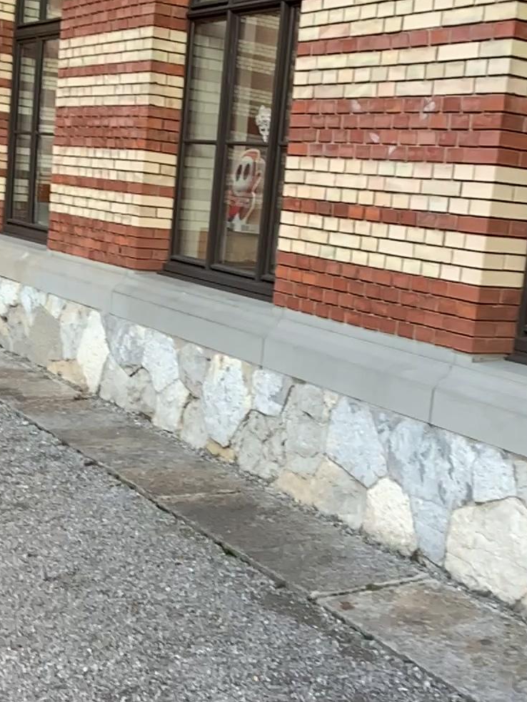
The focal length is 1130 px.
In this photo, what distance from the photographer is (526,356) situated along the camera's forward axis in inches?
180

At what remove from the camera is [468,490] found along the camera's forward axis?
4.54m

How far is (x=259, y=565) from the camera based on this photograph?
4.61 metres

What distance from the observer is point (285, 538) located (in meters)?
4.93

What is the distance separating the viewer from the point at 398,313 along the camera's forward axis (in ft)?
16.2

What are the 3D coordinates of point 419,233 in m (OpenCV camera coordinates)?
(0.67, -0.50, 4.85)

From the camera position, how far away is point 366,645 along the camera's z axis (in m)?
3.89

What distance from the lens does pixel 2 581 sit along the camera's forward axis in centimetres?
423

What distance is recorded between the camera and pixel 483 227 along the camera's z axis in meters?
4.69

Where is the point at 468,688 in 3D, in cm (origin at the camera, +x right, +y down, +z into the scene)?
(65, 107, 360)

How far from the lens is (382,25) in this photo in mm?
4932
